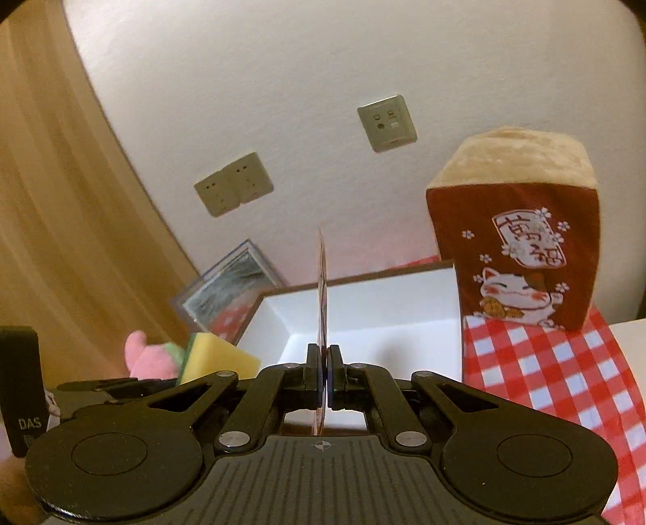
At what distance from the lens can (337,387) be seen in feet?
0.306

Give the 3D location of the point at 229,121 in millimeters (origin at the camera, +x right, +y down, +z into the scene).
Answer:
(-182, -306, 509)

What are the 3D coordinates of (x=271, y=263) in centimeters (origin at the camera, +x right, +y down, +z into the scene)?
(-12.0, -3.6, 69.4)

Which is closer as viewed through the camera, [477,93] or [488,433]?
[488,433]

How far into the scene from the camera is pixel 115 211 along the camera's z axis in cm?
52.5

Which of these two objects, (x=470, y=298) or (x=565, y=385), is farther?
(x=470, y=298)

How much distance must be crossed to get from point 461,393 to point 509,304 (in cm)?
37.0

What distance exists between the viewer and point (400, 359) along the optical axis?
1.426ft

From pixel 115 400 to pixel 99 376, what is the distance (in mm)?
370

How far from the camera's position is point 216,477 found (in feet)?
0.142

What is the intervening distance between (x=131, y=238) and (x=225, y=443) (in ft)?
2.144

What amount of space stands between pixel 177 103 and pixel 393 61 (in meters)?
0.429

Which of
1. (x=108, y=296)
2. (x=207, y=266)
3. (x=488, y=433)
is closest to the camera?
(x=488, y=433)

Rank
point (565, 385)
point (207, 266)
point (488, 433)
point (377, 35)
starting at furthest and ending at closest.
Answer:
1. point (207, 266)
2. point (377, 35)
3. point (565, 385)
4. point (488, 433)

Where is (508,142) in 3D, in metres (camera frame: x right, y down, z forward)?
(0.261, -0.192, 0.333)

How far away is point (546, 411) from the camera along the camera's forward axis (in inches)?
10.37

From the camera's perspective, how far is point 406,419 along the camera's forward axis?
63 mm

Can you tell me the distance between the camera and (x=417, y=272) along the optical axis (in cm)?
41.4

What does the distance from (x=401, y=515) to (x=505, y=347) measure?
1.359 ft

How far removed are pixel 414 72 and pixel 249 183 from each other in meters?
0.382

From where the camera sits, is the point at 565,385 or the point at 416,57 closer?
the point at 565,385

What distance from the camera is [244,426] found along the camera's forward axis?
0.060 metres

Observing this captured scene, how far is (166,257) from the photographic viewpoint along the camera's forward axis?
0.647m
